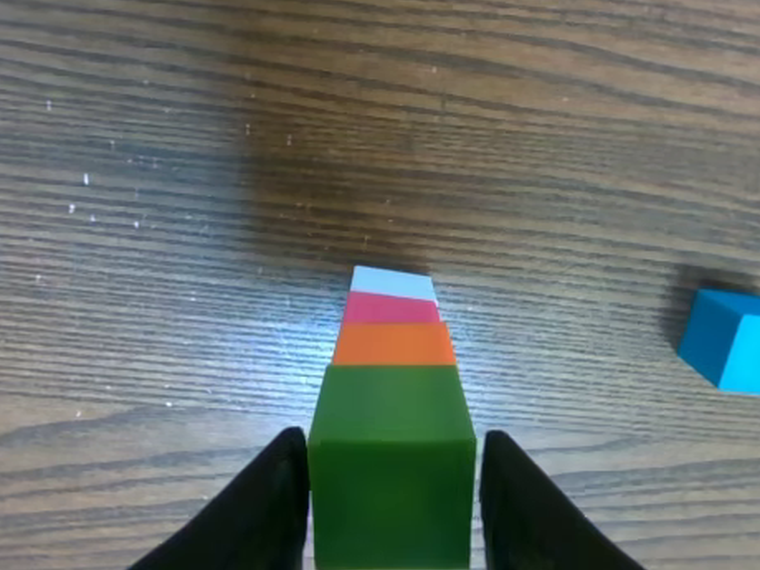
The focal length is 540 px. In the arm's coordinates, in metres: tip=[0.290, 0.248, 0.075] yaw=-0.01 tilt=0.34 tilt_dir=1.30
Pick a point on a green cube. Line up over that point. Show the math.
Green cube: at (387, 460)
Spot straight below the gripper: (402, 451)
Offset right in the picture: about -0.003 m
Offset up in the picture: about 0.005 m
Picture right, in the arm's axes = (cos(yaw), sin(yaw)) = (cos(-0.01), sin(-0.01)) = (1.000, -0.010)
Picture up, in the arm's axes = (-sin(yaw), cos(yaw)) = (0.010, 1.000)
Move = offset right * picture right + offset up * picture up = -0.003 * (1.000, -0.010) + 0.005 * (0.010, 1.000) = (-0.003, 0.005) m
Goal = tip + move = (0.290, 0.248) + (-0.003, 0.005) = (0.287, 0.253) m
Length of the move = sqrt((-0.003)^2 + 0.005^2) = 0.006 m
Already lined up (within 0.02 m)? 0.006 < 0.02, so yes
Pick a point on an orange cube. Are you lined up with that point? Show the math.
Orange cube: at (392, 346)
Spot straight below the gripper: (402, 451)
Offset right in the picture: about -0.002 m
Offset up in the picture: about 0.012 m
Picture right, in the arm's axes = (cos(yaw), sin(yaw)) = (cos(-0.01), sin(-0.01)) = (1.000, -0.010)
Picture up, in the arm's axes = (-sin(yaw), cos(yaw)) = (0.010, 1.000)
Move = offset right * picture right + offset up * picture up = -0.002 * (1.000, -0.010) + 0.012 * (0.010, 1.000) = (-0.002, 0.012) m
Goal = tip + move = (0.290, 0.248) + (-0.002, 0.012) = (0.288, 0.260) m
Length of the move = sqrt((-0.002)^2 + 0.012^2) = 0.012 m
Lined up (within 0.02 m)? 0.012 < 0.02, so yes
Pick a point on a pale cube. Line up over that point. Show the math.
Pale cube: at (392, 285)
Spot straight below the gripper: (402, 451)
Offset right in the picture: about -0.002 m
Offset up in the picture: about 0.012 m
Picture right, in the arm's axes = (cos(yaw), sin(yaw)) = (cos(-0.01), sin(-0.01)) = (1.000, -0.010)
Picture up, in the arm's axes = (-sin(yaw), cos(yaw)) = (0.010, 1.000)
Move = offset right * picture right + offset up * picture up = -0.002 * (1.000, -0.010) + 0.012 * (0.010, 1.000) = (-0.002, 0.012) m
Goal = tip + move = (0.290, 0.248) + (-0.002, 0.012) = (0.288, 0.260) m
Length of the move = sqrt((-0.002)^2 + 0.012^2) = 0.012 m
Already lined up (within 0.02 m)? 0.012 < 0.02, so yes
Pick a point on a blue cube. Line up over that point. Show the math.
Blue cube: at (749, 339)
Spot straight below the gripper: (402, 451)
Offset right in the picture: about 0.106 m
Offset up in the picture: about -0.007 m (measured in the arm's xy plane; from this camera angle, the point appears above the landing spot)
Picture right, in the arm's axes = (cos(yaw), sin(yaw)) = (cos(-0.01), sin(-0.01)) = (1.000, -0.010)
Picture up, in the arm's axes = (-sin(yaw), cos(yaw)) = (0.010, 1.000)
Move = offset right * picture right + offset up * picture up = 0.106 * (1.000, -0.010) + (-0.007) * (0.010, 1.000) = (0.106, -0.008) m
Goal = tip + move = (0.290, 0.248) + (0.106, -0.008) = (0.396, 0.240) m
Length of the move = sqrt(0.106^2 + (-0.008)^2) = 0.106 m
Already lined up (within 0.02 m)? 0.106 >= 0.02, so no
